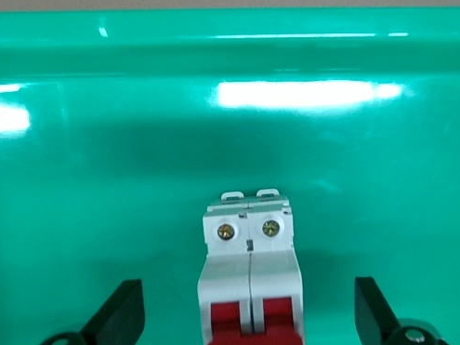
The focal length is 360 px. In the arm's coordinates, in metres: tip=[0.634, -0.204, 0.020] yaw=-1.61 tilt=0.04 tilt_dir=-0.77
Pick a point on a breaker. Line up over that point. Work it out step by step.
Breaker: at (250, 297)
Where the gripper would land: (249, 284)
Offset right in the picture ≈ 0.001 m
Offset up in the picture ≈ 0.009 m (as if seen from straight overhead; perspective puts the point's pixel below the landing spot)
Picture right, in the arm's axes = (cos(yaw), sin(yaw)) = (cos(-1.61), sin(-1.61)) = (-0.039, -0.999)
Picture up, in the arm's axes = (-sin(yaw), cos(yaw)) = (0.999, -0.039)
Move = offset right * picture right + offset up * picture up = 0.001 * (-0.039, -0.999) + 0.009 * (0.999, -0.039) = (0.009, -0.001) m
Target = tip + move = (0.634, -0.204) + (0.009, -0.001) = (0.643, -0.205) m
Length of the move = sqrt(0.009^2 + (-0.001)^2) = 0.009 m
Lined up before moving (within 0.02 m)? 0.009 < 0.02, so yes
